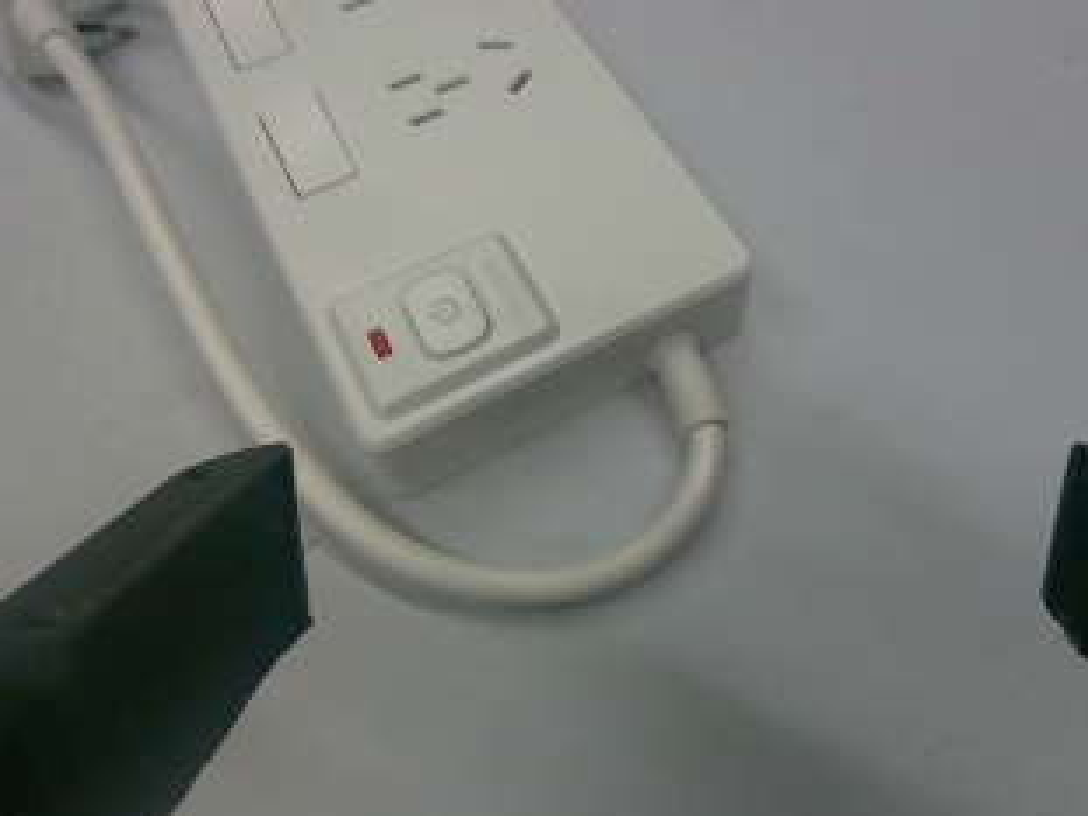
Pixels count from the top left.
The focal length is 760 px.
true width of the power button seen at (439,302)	1.3 cm
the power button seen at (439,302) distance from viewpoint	14.6 cm
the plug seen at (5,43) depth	19.4 cm
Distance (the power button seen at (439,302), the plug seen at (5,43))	15.0 cm
